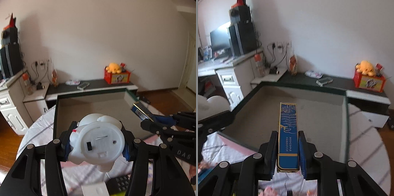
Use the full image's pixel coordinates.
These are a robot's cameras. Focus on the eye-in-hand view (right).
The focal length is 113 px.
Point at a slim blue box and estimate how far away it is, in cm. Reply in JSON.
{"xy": [288, 127], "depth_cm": 10.9}
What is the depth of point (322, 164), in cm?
6.6
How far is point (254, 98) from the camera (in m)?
0.339
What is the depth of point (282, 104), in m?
0.131
